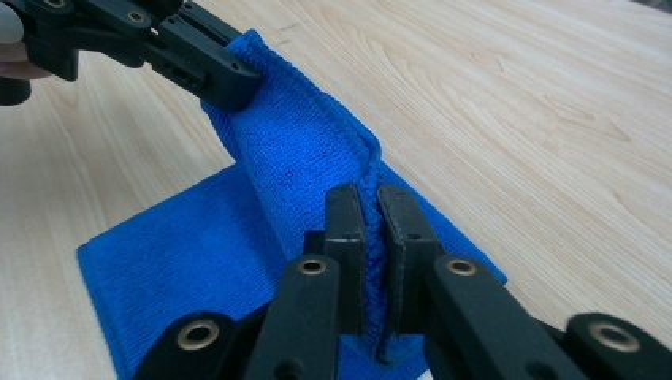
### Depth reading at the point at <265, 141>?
Approx. 129 mm.

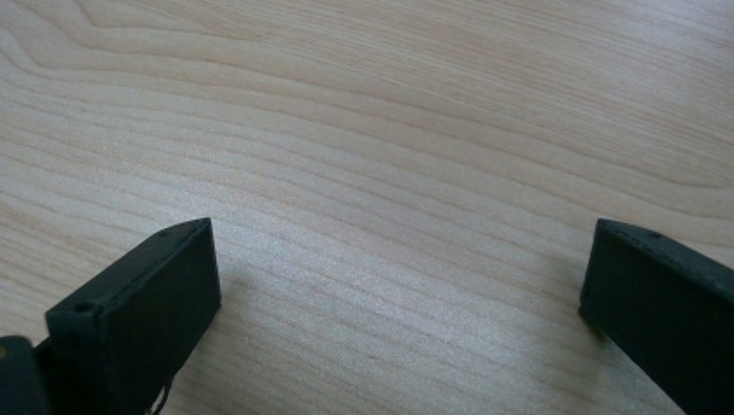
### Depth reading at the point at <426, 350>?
Approx. 92 mm.

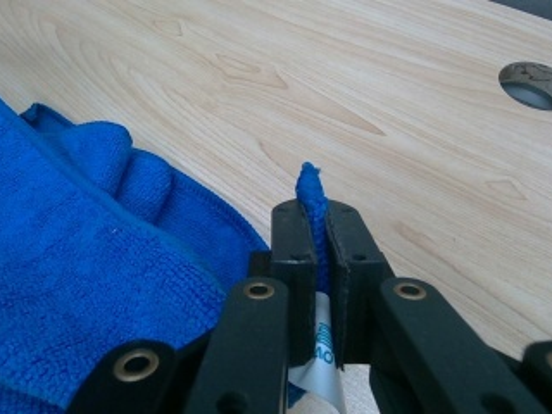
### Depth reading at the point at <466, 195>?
Approx. 202 mm.

